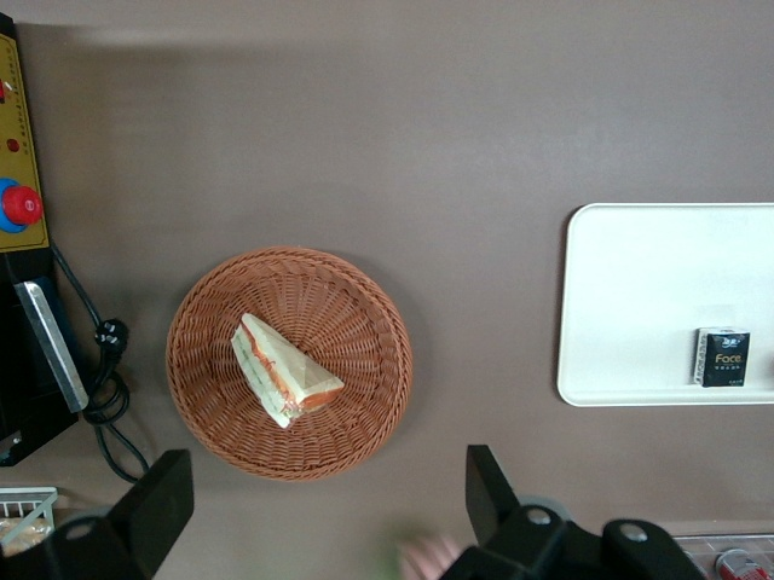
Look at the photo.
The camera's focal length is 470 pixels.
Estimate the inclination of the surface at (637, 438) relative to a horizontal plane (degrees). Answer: 0°
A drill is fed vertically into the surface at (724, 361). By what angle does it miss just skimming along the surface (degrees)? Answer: 87°
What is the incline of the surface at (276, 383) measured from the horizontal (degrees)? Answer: 44°
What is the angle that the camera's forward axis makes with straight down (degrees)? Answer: 9°
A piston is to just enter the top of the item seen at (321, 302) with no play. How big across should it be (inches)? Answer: 10.8 in
